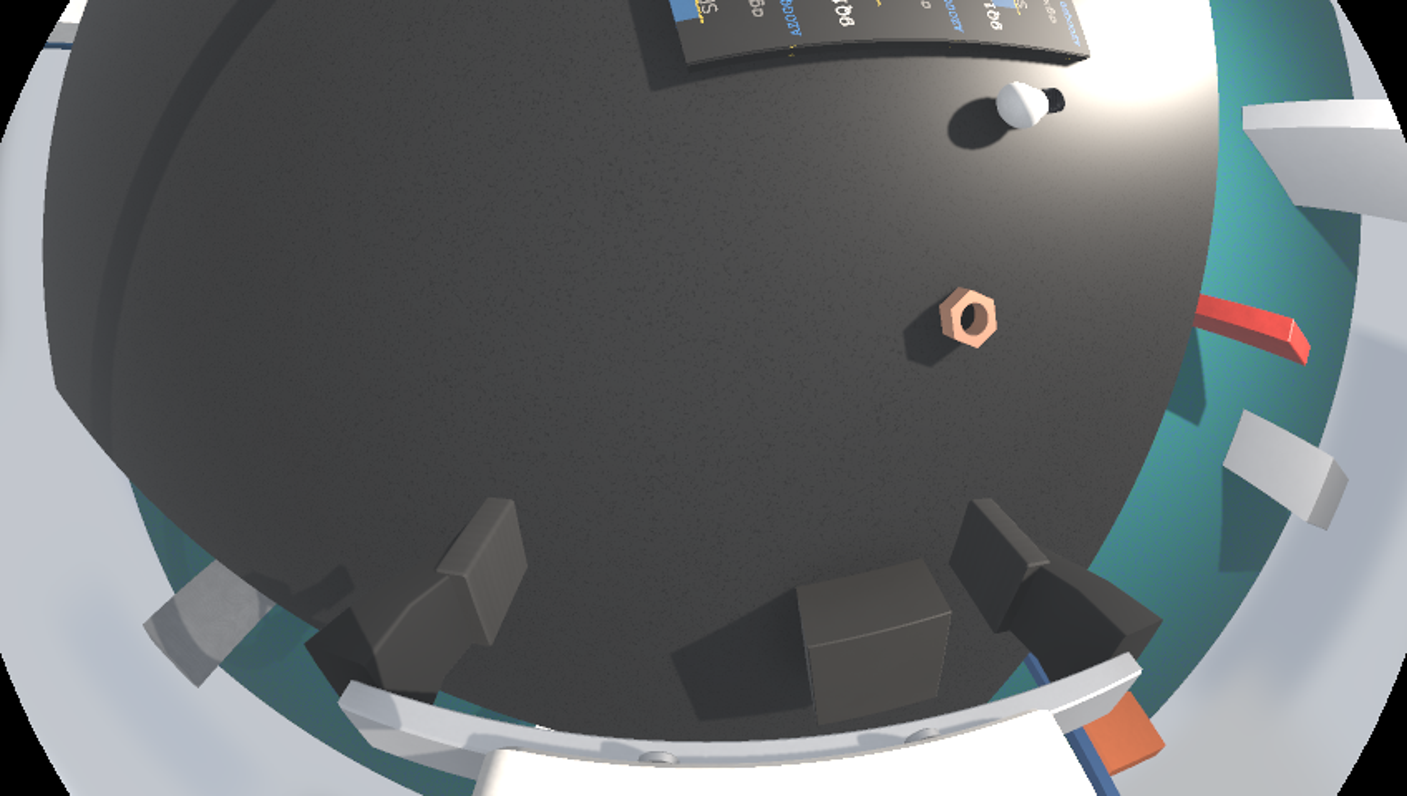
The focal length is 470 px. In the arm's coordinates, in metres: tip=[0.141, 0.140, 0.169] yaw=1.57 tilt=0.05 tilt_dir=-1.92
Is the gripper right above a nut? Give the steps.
Nut: at (981, 319)
Going straight down, the gripper lands at: (735, 381)
Error right in the picture: about 0.125 m
Error up in the picture: about 0.040 m
Picture right, in the arm's axes = (cos(yaw), sin(yaw)) = (cos(1.57), sin(1.57)) = (0.001, 1.000)
Picture up, in the arm's axes = (-sin(yaw), cos(yaw)) = (-1.000, 0.001)
Move = error right * picture right + error up * picture up = 0.125 * (0.001, 1.000) + 0.040 * (-1.000, 0.001) = (-0.040, 0.125) m
Target = tip + move = (0.141, 0.140) + (-0.040, 0.125) = (0.101, 0.265) m
Length of the move = sqrt((-0.040)^2 + 0.125^2) = 0.131 m
Lined up (within 0.02 m)? 0.131 >= 0.02, so no
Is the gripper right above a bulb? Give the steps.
Bulb: at (1027, 103)
Going straight down, the gripper lands at: (735, 381)
Error right in the picture: about 0.138 m
Error up in the picture: about 0.152 m
Picture right, in the arm's axes = (cos(yaw), sin(yaw)) = (cos(1.57), sin(1.57)) = (0.001, 1.000)
Picture up, in the arm's axes = (-sin(yaw), cos(yaw)) = (-1.000, 0.001)
Move = error right * picture right + error up * picture up = 0.138 * (0.001, 1.000) + 0.152 * (-1.000, 0.001) = (-0.152, 0.138) m
Target = tip + move = (0.141, 0.140) + (-0.152, 0.138) = (-0.011, 0.278) m
Length of the move = sqrt((-0.152)^2 + 0.138^2) = 0.205 m
Lined up (within 0.02 m)? 0.205 >= 0.02, so no
